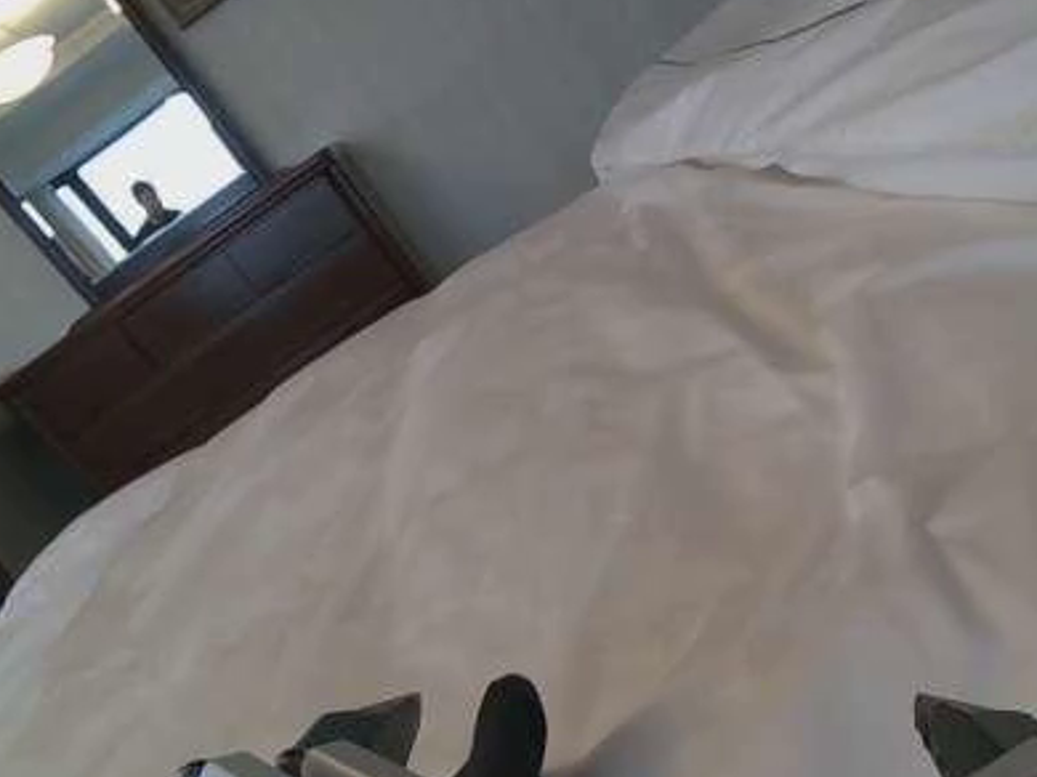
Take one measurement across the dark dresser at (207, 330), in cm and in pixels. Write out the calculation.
Real size: about 114.7 cm
Endpoints: (47, 441), (378, 214)
Size in the image = sqrt((378 - 47)^2 + (441 - 214)^2) = 401 px
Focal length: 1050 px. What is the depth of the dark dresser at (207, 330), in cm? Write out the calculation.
Depth = focal length * real size / size in the image = 1050 * 114.7 / 401 = 300.3 cm
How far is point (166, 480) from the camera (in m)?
1.358
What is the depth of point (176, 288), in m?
2.880
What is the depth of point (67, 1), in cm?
299.3
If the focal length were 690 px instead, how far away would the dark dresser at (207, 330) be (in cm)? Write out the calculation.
Depth = focal length * real size / size in the image = 690 * 114.7 / 401 = 197.4 cm
